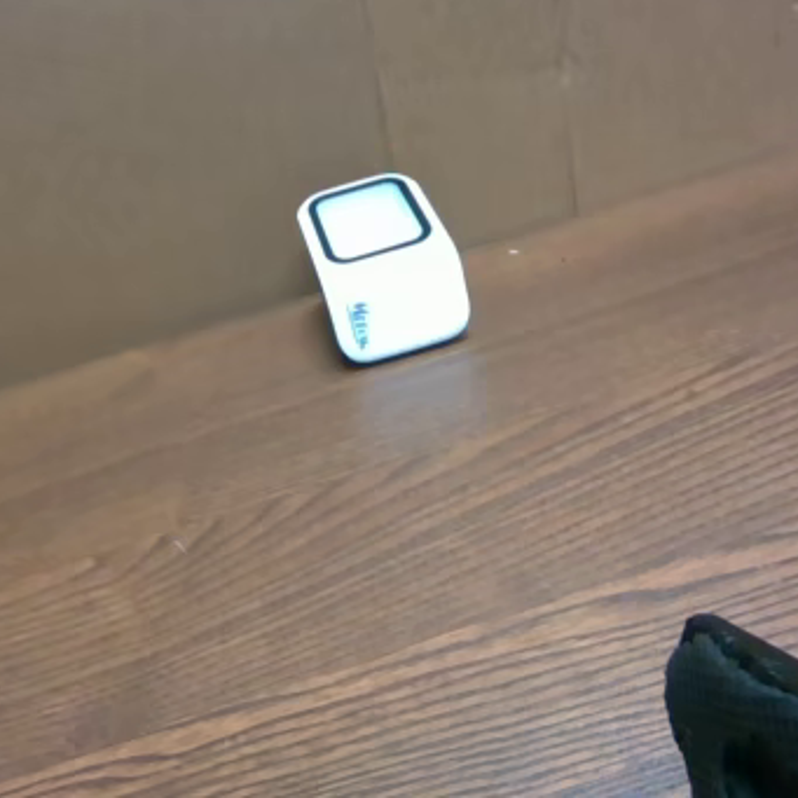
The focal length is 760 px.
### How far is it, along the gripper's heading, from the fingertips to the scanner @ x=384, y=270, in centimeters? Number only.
39.1

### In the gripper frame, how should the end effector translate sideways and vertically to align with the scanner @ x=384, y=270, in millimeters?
52 right and 78 down

